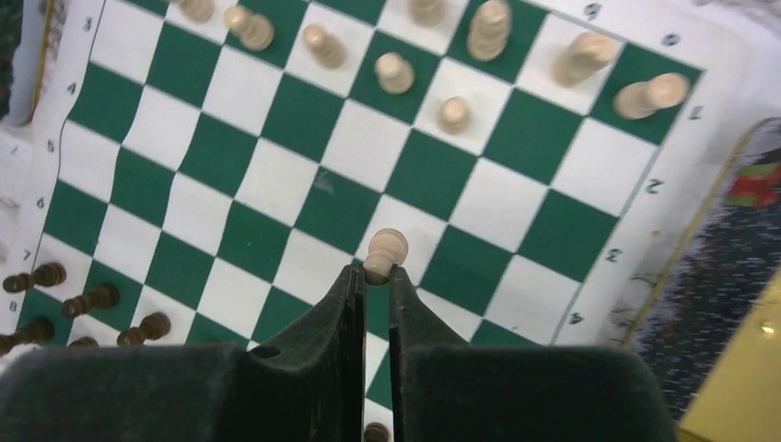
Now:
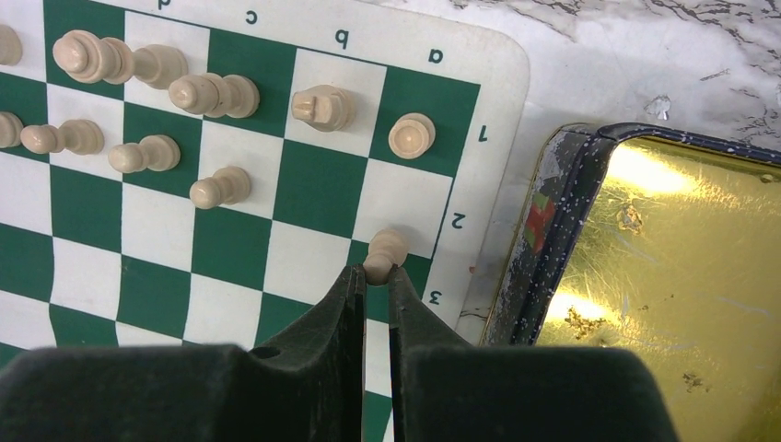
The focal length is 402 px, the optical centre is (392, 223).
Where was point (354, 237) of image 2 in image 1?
[552, 185]
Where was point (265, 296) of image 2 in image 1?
[448, 228]
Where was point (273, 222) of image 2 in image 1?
[481, 158]
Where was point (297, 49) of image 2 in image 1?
[548, 13]
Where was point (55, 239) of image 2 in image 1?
[260, 140]
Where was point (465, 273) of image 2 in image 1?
[647, 237]
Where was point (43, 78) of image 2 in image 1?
out of view
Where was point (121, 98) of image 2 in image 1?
[374, 23]
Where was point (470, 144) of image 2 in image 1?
[683, 119]
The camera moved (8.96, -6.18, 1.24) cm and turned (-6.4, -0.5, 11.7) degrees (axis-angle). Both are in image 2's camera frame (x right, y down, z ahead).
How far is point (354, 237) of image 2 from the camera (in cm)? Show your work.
Same point in image 1: (552, 185)
Lens distortion: small
With the camera's turn undone = (552, 185) rotated by (6.4, 0.5, -11.7) degrees = (544, 106)
Shift in x = 544 - 354 = 190 px
Pixels from centre = 544 - 392 = 152 px
Depth = (focal length * move right - pixels from centre * move ahead) / shift = (402 * 8.96 - 152 * 1.24) / 190 = (3601.92 - 188.48) / 190 = 3413.44 / 190 = 18.0 cm
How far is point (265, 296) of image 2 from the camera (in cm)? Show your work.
Same point in image 1: (448, 228)
Lens distortion: small
With the camera's turn undone = (448, 228) rotated by (6.4, 0.5, -11.7) degrees = (447, 171)
Shift in x = 447 - 265 = 182 px
Pixels from centre = 447 - 392 = 55 px
Depth = (focal length * move right - pixels from centre * move ahead) / shift = (402 * 8.96 - 55 * 1.24) / 182 = (3601.92 - 68.2) / 182 = 3533.72 / 182 = 19.4 cm
